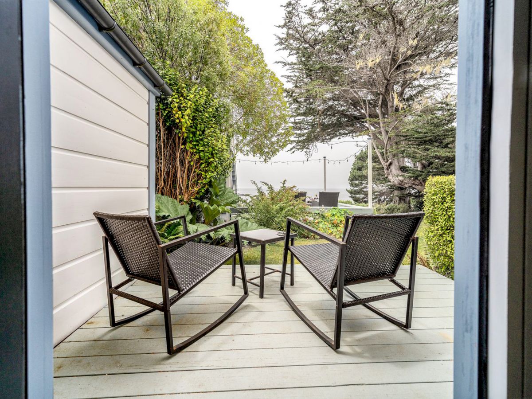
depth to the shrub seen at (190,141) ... 348.7 centimetres
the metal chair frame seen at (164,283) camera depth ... 153.7 centimetres
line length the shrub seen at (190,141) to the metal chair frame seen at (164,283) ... 232.9 centimetres
